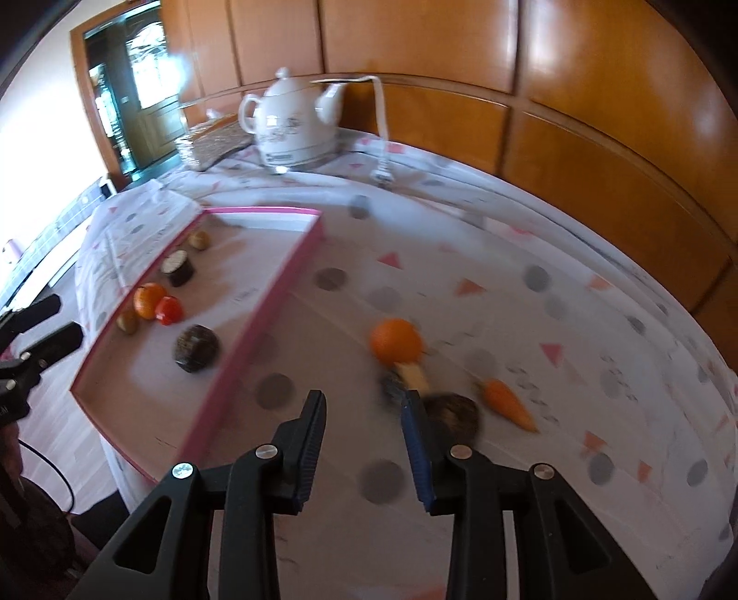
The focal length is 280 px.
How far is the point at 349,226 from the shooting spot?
31.9 cm

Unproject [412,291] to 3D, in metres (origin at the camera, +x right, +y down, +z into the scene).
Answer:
(0.046, -0.028, 0.262)

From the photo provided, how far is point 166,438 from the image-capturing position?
6.94 inches

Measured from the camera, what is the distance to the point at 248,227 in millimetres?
333

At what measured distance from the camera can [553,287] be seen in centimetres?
25.2

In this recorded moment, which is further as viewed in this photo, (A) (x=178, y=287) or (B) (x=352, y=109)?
(B) (x=352, y=109)

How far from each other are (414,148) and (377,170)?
0.10 m

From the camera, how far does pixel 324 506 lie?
157 mm

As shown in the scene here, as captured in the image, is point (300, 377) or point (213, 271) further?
point (213, 271)

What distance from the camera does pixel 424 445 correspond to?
3.19 inches

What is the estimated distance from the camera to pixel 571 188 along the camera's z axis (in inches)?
11.03

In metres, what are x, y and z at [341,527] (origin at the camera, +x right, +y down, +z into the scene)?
(-0.014, 0.132, 0.148)

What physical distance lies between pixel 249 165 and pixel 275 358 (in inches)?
18.40

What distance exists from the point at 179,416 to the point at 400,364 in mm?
182

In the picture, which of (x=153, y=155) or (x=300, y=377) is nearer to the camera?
(x=300, y=377)

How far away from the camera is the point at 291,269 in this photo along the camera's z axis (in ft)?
0.83

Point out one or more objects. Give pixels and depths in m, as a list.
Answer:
- tray (295, 268): 0.262 m
- carrot (508, 402): 0.184 m
- dark round fruit (455, 413): 0.170 m

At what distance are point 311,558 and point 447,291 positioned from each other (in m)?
0.25
